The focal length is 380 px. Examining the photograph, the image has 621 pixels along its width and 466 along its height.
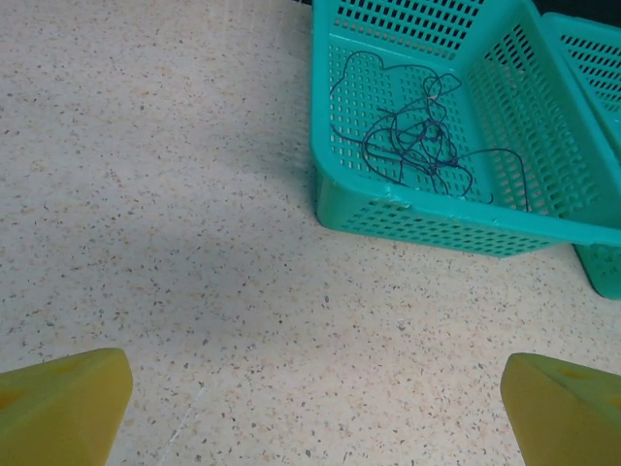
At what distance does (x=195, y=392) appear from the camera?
236 millimetres

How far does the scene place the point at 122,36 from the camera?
370 mm

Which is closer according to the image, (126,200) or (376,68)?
(126,200)

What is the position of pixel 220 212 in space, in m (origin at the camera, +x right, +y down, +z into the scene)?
(-0.072, -0.016, 0.305)

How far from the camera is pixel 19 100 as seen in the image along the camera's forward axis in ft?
0.996

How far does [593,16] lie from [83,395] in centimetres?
68.5

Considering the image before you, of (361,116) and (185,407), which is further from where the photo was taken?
(361,116)

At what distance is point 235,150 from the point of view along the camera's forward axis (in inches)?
13.33

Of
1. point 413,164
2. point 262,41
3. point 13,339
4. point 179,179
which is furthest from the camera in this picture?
point 262,41

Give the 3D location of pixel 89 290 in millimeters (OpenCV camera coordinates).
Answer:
(-146, 39, 248)

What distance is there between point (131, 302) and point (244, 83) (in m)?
0.246

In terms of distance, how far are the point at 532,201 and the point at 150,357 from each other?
0.350 metres

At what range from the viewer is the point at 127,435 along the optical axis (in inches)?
8.47

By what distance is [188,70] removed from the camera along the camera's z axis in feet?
1.222

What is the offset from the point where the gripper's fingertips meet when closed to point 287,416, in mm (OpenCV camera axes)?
(-16, 85, 151)

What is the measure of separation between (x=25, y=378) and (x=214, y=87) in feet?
1.128

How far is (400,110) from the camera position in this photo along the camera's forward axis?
419 millimetres

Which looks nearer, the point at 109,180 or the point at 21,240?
the point at 21,240

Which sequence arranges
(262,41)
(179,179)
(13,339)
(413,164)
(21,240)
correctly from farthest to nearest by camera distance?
(262,41)
(413,164)
(179,179)
(21,240)
(13,339)

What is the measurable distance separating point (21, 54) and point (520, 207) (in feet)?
1.562

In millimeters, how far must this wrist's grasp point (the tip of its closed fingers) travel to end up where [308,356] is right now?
181

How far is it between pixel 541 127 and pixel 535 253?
125 millimetres

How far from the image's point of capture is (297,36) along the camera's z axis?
1.476 feet

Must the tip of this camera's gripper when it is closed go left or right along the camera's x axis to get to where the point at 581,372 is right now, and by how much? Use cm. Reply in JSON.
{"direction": "right", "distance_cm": 5.5}

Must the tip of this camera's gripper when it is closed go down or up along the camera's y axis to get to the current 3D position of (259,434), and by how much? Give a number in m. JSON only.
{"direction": "down", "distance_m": 0.092}

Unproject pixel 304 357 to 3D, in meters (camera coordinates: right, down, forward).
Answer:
(-0.004, 0.088, 0.266)

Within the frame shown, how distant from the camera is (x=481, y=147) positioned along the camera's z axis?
42.7 cm
